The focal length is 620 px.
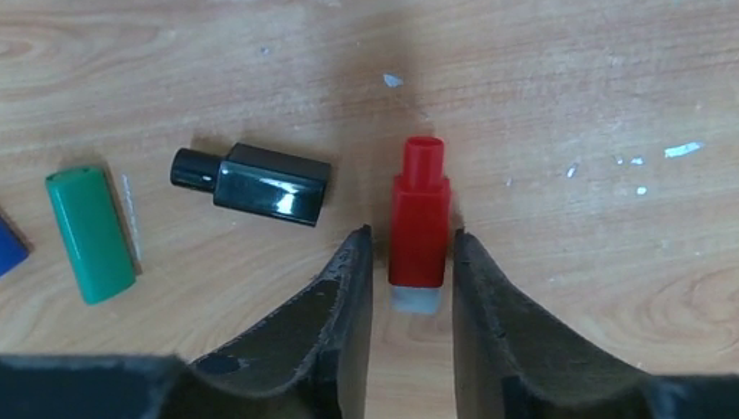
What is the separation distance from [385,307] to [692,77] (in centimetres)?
9.2

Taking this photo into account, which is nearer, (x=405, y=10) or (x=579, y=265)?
(x=405, y=10)

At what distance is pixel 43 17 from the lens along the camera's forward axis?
13.7 centimetres

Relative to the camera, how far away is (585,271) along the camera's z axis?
153mm

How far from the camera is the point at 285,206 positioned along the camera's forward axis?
0.14m

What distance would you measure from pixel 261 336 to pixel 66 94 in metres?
0.09

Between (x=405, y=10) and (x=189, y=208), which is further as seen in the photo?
(x=189, y=208)

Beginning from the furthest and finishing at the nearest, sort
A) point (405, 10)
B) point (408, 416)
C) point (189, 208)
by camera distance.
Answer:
point (408, 416), point (189, 208), point (405, 10)

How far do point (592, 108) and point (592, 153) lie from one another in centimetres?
1.1

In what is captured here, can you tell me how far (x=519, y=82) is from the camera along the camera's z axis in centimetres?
13.7

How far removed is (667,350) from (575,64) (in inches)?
3.22

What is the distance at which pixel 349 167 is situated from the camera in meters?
0.15

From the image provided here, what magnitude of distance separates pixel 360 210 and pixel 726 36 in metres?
0.09

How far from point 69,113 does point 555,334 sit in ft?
0.39

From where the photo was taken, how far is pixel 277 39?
0.14m

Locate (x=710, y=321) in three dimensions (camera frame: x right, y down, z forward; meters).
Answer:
(0.089, 0.029, 0.157)

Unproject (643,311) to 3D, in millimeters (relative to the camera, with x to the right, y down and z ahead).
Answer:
(71, 26, 157)

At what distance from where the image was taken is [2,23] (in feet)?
0.45

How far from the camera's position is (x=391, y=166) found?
146 millimetres

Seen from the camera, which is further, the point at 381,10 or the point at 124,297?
the point at 124,297

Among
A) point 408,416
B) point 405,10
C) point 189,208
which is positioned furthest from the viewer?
point 408,416

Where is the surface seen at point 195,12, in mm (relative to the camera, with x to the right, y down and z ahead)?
(-37, -43, 135)

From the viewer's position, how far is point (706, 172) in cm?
14.2
